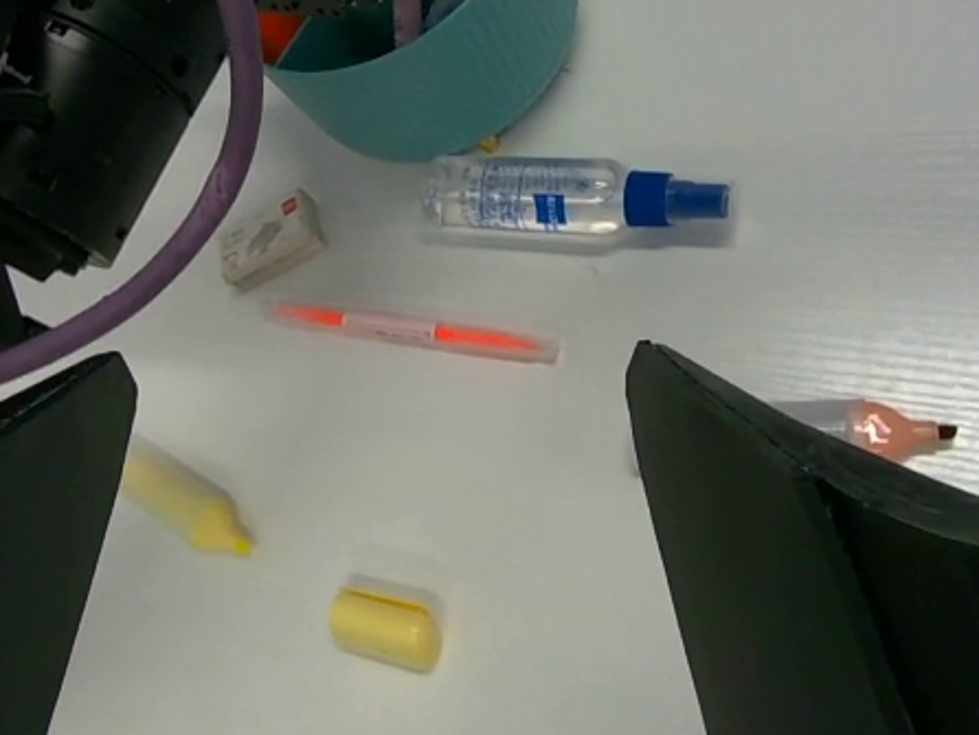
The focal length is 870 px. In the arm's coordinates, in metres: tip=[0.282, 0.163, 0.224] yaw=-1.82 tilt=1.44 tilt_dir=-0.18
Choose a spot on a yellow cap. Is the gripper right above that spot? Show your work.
Yellow cap: at (383, 626)
Where the gripper would land: (655, 582)
Offset right in the picture ~ -0.098 m
Offset up in the picture ~ -0.009 m
Picture right, in the arm's axes = (cos(yaw), sin(yaw)) = (cos(-1.82), sin(-1.82)) = (-0.247, -0.969)
Picture up, in the arm's axes = (-sin(yaw), cos(yaw)) = (0.969, -0.247)
Move = offset right * picture right + offset up * picture up = -0.098 * (-0.247, -0.969) + (-0.009) * (0.969, -0.247) = (0.015, 0.097) m
Target = tip + move = (0.282, 0.163) + (0.015, 0.097) = (0.297, 0.260) m
Length of the move = sqrt(0.015**2 + 0.097**2) = 0.098 m
Lined up (within 0.02 m)? 0.098 >= 0.02, so no
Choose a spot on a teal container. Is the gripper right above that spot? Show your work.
Teal container: at (426, 99)
Where the gripper would land: (655, 582)
Offset right in the picture ~ -0.048 m
Offset up in the picture ~ 0.182 m
Picture right, in the arm's axes = (cos(yaw), sin(yaw)) = (cos(-1.82), sin(-1.82)) = (-0.247, -0.969)
Picture up, in the arm's axes = (-sin(yaw), cos(yaw)) = (0.969, -0.247)
Move = offset right * picture right + offset up * picture up = -0.048 * (-0.247, -0.969) + 0.182 * (0.969, -0.247) = (0.188, 0.002) m
Target = tip + move = (0.282, 0.163) + (0.188, 0.002) = (0.470, 0.165) m
Length of the move = sqrt(0.188**2 + 0.002**2) = 0.188 m
Lined up (within 0.02 m)? 0.188 >= 0.02, so no
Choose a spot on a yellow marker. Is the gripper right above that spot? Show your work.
Yellow marker: at (163, 483)
Where the gripper would land: (655, 582)
Offset right in the picture ~ -0.213 m
Offset up in the picture ~ 0.060 m
Picture right, in the arm's axes = (cos(yaw), sin(yaw)) = (cos(-1.82), sin(-1.82)) = (-0.247, -0.969)
Picture up, in the arm's axes = (-sin(yaw), cos(yaw)) = (0.969, -0.247)
Move = offset right * picture right + offset up * picture up = -0.213 * (-0.247, -0.969) + 0.060 * (0.969, -0.247) = (0.111, 0.192) m
Target = tip + move = (0.282, 0.163) + (0.111, 0.192) = (0.393, 0.355) m
Length of the move = sqrt(0.111**2 + 0.192**2) = 0.222 m
Lined up (within 0.02 m)? 0.222 >= 0.02, so no
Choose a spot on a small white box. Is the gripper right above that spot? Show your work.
Small white box: at (279, 240)
Where the gripper would land: (655, 582)
Offset right in the picture ~ -0.152 m
Offset up in the picture ~ 0.170 m
Picture right, in the arm's axes = (cos(yaw), sin(yaw)) = (cos(-1.82), sin(-1.82)) = (-0.247, -0.969)
Picture up, in the arm's axes = (-sin(yaw), cos(yaw)) = (0.969, -0.247)
Move = offset right * picture right + offset up * picture up = -0.152 * (-0.247, -0.969) + 0.170 * (0.969, -0.247) = (0.202, 0.105) m
Target = tip + move = (0.282, 0.163) + (0.202, 0.105) = (0.484, 0.268) m
Length of the move = sqrt(0.202**2 + 0.105**2) = 0.228 m
Lined up (within 0.02 m)? 0.228 >= 0.02, so no
